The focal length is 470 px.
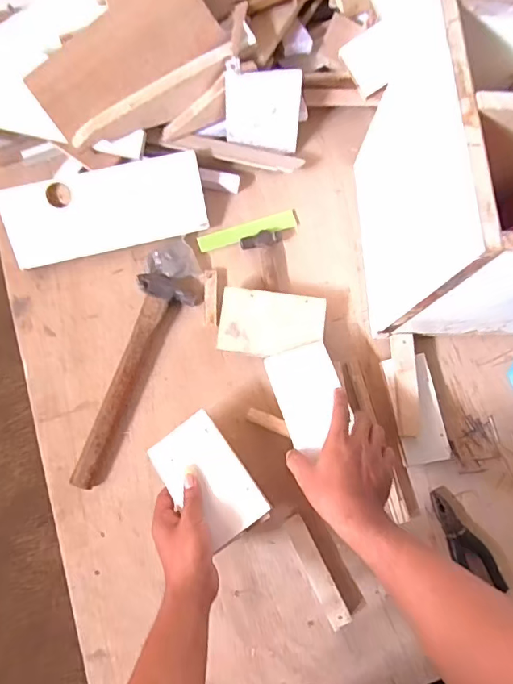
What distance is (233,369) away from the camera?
662 millimetres

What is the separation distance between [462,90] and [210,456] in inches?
18.52

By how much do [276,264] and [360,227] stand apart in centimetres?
14.7

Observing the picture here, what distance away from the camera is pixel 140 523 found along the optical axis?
61.8 cm

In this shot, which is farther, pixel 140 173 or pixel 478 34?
pixel 140 173

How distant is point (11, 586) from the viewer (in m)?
1.211

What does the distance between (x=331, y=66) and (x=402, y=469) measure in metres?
0.646

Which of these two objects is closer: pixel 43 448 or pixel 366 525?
pixel 366 525

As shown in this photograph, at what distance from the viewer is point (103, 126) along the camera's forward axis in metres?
0.616

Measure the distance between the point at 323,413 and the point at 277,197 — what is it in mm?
348

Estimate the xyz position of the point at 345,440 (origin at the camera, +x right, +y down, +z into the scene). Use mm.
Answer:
(103, 113, 537)

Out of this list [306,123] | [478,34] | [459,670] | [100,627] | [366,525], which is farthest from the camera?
[306,123]

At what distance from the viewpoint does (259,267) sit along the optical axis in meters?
0.705

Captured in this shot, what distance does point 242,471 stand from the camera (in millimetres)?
568

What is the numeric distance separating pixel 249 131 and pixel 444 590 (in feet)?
2.094

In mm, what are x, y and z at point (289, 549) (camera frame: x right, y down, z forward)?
(43, 275, 617)

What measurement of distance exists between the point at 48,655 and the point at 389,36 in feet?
5.002

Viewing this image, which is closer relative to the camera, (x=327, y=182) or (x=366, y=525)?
(x=366, y=525)

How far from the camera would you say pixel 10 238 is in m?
0.661

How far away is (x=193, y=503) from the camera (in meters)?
0.542

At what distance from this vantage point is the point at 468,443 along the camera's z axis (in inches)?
25.70

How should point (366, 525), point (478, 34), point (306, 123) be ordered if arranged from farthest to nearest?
1. point (306, 123)
2. point (478, 34)
3. point (366, 525)

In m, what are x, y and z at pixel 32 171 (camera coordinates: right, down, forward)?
(-0.351, -0.267, 0.730)
